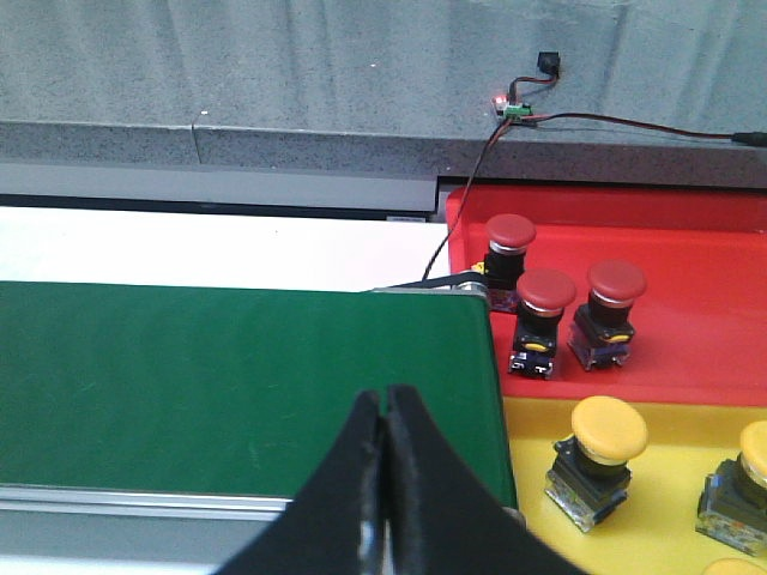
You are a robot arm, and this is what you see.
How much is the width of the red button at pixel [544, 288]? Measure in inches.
approximately 1.5 in

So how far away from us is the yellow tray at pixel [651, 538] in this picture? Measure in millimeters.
approximately 337 mm

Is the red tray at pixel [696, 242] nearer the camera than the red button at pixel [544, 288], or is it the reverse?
the red button

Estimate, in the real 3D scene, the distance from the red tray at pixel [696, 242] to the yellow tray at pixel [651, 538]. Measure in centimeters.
approximately 31.1 cm

